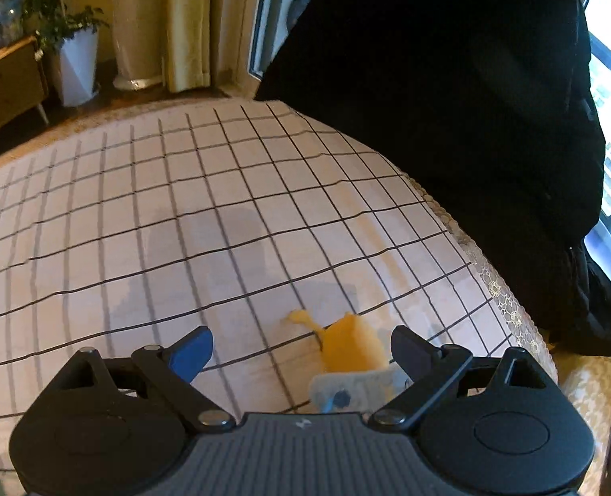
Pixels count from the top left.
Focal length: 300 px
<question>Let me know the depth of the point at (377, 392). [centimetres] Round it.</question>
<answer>17</answer>
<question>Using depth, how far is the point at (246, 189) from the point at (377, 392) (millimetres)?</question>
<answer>221</answer>
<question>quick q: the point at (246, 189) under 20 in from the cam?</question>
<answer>yes</answer>
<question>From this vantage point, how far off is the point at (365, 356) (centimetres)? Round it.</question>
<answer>18</answer>
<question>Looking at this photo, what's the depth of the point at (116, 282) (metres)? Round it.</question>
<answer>0.21</answer>
